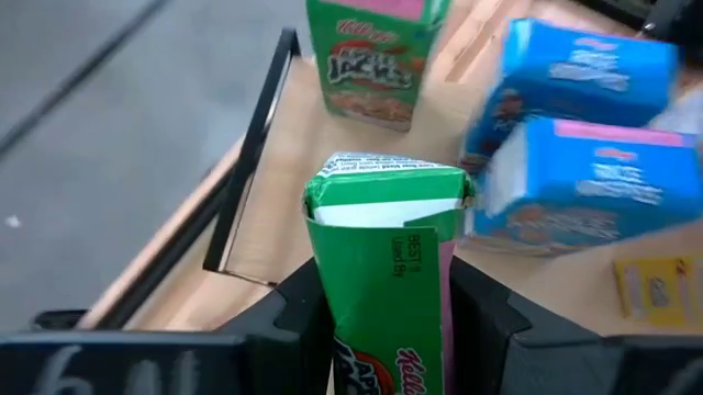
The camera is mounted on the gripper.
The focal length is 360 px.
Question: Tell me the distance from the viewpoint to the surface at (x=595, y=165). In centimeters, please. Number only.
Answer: 15.0

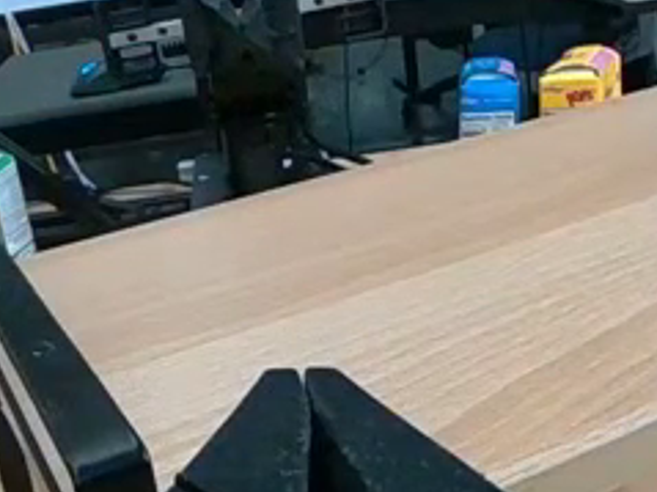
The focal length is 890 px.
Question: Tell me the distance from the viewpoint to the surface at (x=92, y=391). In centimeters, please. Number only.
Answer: 13.6

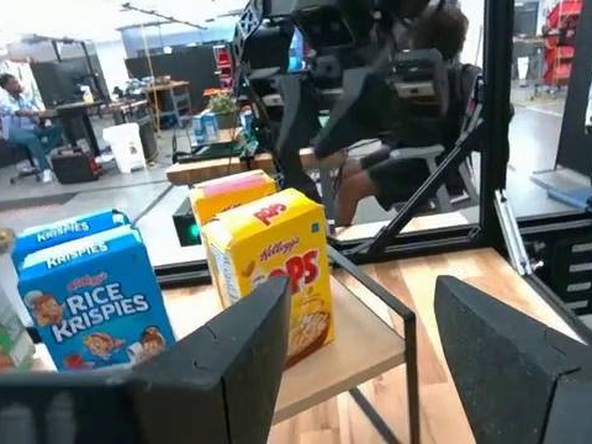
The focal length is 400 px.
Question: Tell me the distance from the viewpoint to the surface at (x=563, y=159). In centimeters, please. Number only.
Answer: 353.1

